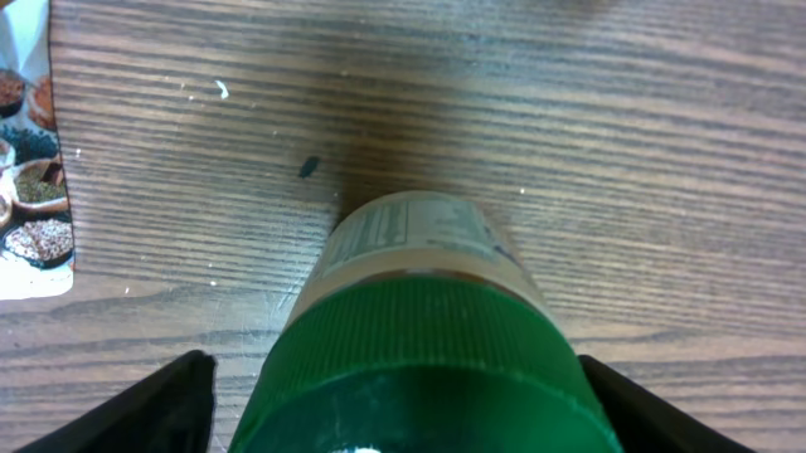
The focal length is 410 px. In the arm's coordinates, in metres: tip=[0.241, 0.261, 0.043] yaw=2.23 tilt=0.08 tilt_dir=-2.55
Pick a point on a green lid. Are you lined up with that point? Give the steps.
Green lid: at (421, 365)
Spot straight below the gripper: (399, 274)
Gap right in the picture ≈ 0.003 m
Gap up in the picture ≈ 0.027 m, after correcting for the viewing angle (in raw pixels, the point is below the landing spot)
Picture right, in the arm's axes = (cos(yaw), sin(yaw)) = (cos(2.23), sin(2.23)) = (-0.612, 0.790)
Picture up, in the arm's axes = (-sin(yaw), cos(yaw)) = (-0.790, -0.612)
Move = gap right * picture right + gap up * picture up = 0.003 * (-0.612, 0.790) + 0.027 * (-0.790, -0.612) = (-0.023, -0.014) m
Target = tip + move = (0.241, 0.261) + (-0.023, -0.014) = (0.218, 0.247) m
Distance to move = sqrt((-0.023)^2 + (-0.014)^2) = 0.027 m
Lined up (within 0.02 m)? 0.027 >= 0.02, so no
